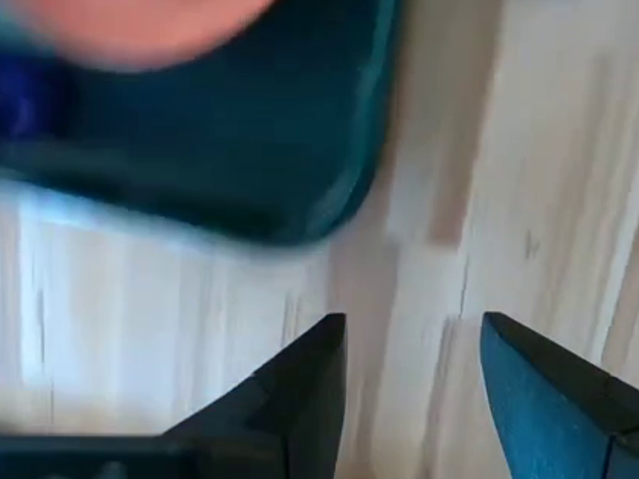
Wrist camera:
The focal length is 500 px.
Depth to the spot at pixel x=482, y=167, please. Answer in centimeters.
26.3 centimetres
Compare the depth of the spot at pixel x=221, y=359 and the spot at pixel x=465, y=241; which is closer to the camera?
The spot at pixel x=465, y=241
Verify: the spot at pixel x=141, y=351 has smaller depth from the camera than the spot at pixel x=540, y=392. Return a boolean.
False
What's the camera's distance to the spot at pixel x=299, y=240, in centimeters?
28.2 centimetres
